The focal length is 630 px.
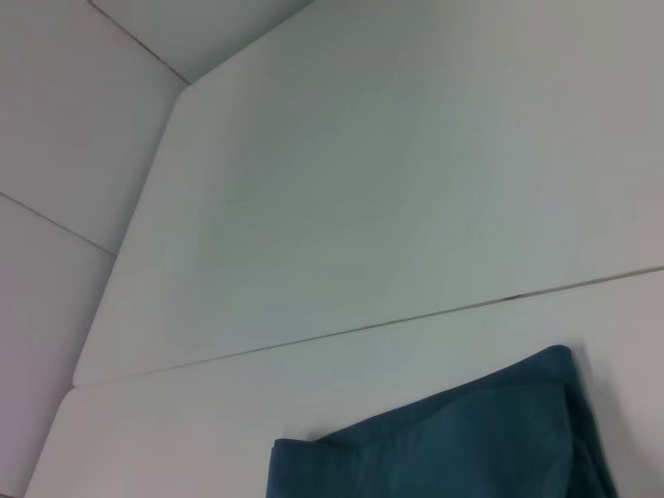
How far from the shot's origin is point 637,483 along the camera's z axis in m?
0.35

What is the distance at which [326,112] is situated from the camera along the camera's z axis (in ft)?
2.60

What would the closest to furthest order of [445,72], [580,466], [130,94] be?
[580,466] < [445,72] < [130,94]

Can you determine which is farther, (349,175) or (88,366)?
(88,366)

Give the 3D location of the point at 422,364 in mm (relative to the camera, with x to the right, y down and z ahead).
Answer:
(66, 89, 494)

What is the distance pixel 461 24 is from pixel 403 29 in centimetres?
9.7

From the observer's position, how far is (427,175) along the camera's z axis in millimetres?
601

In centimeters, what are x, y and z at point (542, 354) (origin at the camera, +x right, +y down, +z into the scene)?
(13.8, 7.0, 42.9)

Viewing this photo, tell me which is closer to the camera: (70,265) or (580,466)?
(580,466)

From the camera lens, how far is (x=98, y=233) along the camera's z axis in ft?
3.32

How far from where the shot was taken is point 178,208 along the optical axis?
946 millimetres

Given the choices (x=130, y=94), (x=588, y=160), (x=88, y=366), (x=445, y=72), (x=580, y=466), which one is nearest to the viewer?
(x=580, y=466)

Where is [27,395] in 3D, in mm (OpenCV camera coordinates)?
(-433, 201, 883)

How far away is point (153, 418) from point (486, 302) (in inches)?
16.70

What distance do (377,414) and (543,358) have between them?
0.14 m

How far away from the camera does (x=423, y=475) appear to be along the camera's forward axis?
44.5cm

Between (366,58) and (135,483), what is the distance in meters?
0.56

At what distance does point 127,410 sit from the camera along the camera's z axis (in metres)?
0.76

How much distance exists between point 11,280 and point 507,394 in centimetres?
75.0

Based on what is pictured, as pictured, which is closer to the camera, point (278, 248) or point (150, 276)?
point (278, 248)

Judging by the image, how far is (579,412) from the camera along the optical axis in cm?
39.4

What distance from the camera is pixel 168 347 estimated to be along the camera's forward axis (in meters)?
0.77

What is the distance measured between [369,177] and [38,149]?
57.8 centimetres
